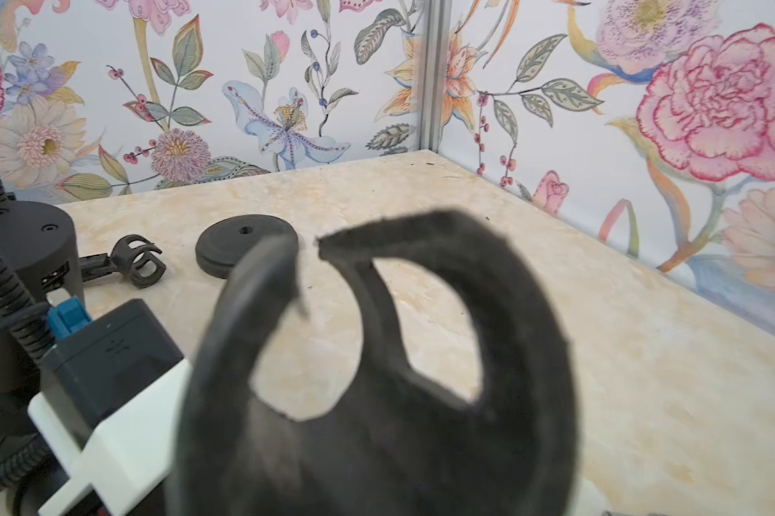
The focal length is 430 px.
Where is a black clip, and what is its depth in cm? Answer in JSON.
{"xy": [130, 259], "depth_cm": 42.6}
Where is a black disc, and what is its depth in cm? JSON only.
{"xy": [224, 243], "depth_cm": 46.5}
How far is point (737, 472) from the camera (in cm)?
25.8
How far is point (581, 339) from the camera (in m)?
0.354
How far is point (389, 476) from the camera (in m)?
0.079
